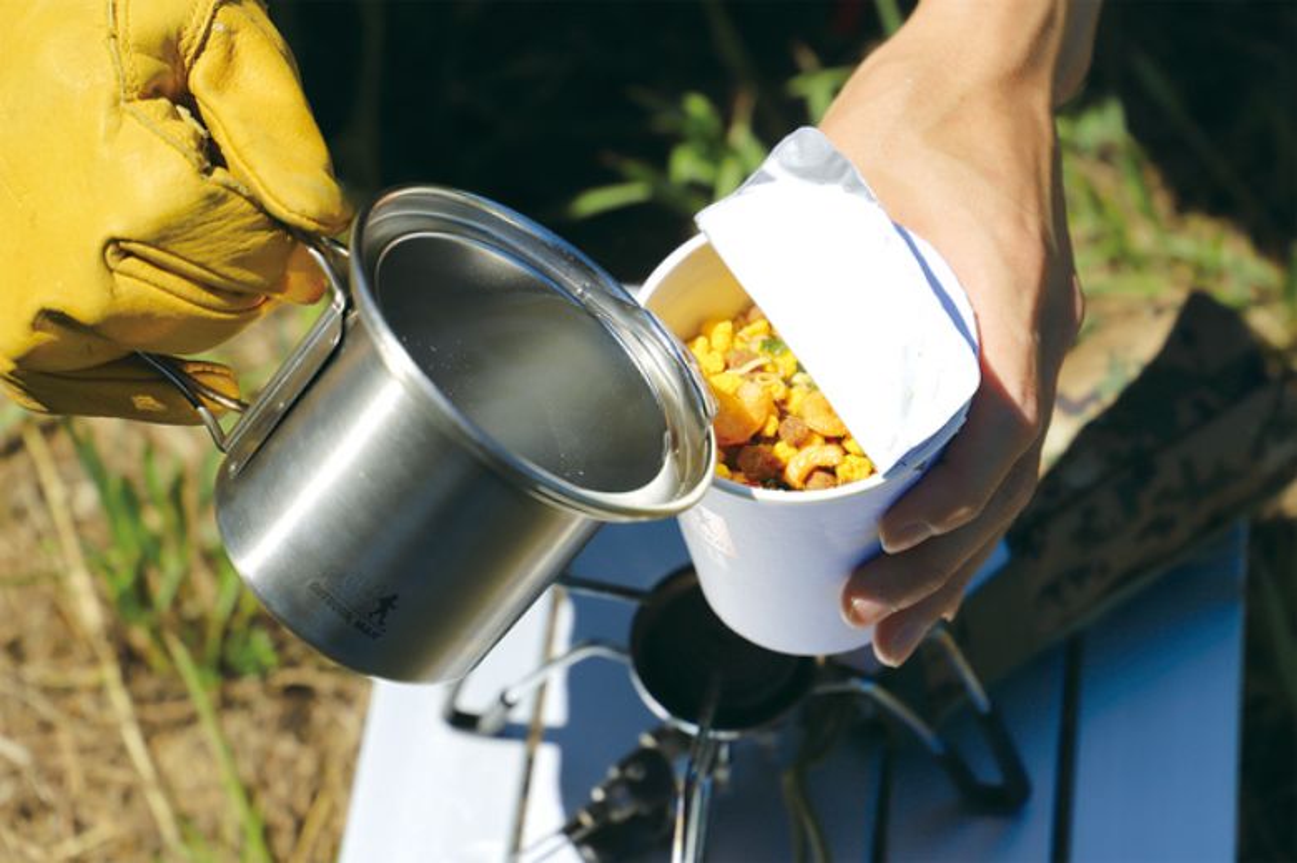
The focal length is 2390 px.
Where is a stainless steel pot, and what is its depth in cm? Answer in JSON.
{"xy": [451, 436], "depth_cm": 55.1}
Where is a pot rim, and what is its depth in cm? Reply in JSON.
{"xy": [582, 291], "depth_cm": 60.2}
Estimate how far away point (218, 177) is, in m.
0.594
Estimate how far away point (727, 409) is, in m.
0.611
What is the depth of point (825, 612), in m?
0.644
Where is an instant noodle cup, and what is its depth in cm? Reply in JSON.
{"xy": [775, 527], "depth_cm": 59.7}
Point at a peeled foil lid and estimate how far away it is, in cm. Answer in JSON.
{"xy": [852, 298], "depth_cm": 57.6}
